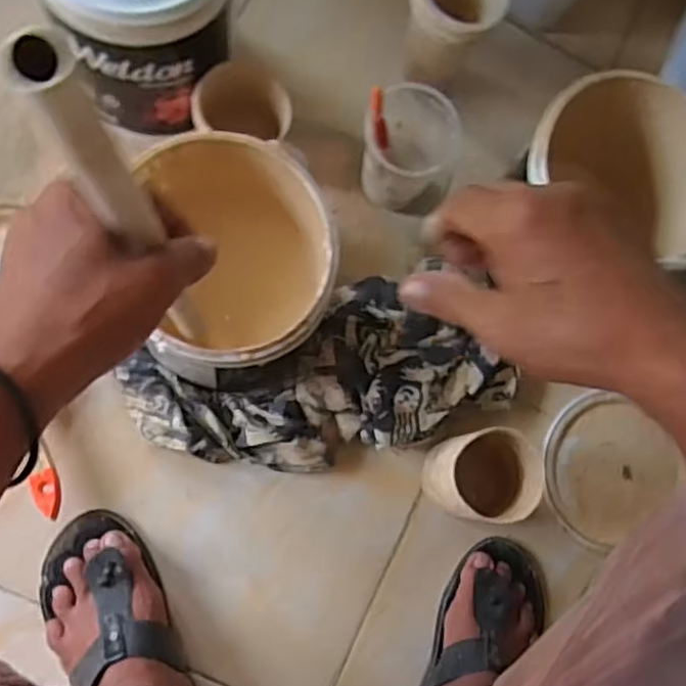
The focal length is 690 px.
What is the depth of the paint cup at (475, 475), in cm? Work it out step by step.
Edge pixels: (421, 475), (544, 475)
True size: about 12.1 cm
Size in pixels = 544 - 421 = 123 px
Distance from the camera = focal length * true size / size in pixels = 690 * 12.1 / 123 = 67.9 cm
